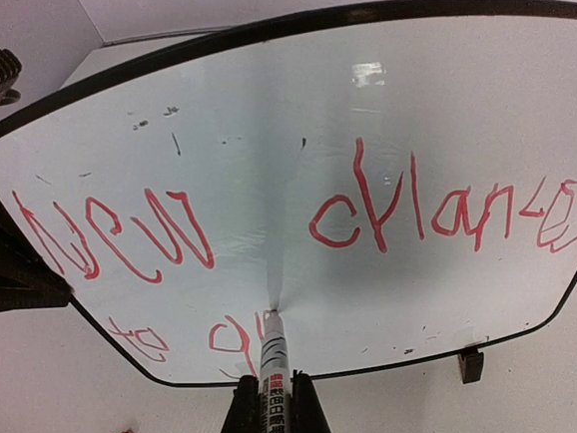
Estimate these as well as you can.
What distance separates the point at x=508, y=323 from the camera?
Around 18.8 centimetres
Which of the point at x=518, y=176 and the point at x=424, y=26 is at the greater distance from the camera?
The point at x=518, y=176
Estimate the distance from the camera to the point at x=376, y=63.
Around 9.0 centimetres
how far away is the point at x=73, y=128 from the camera in this shot
Around 10.0 centimetres
In this image, is the point at x=232, y=106 over 24 centimetres away from the camera? Answer yes or no.
No
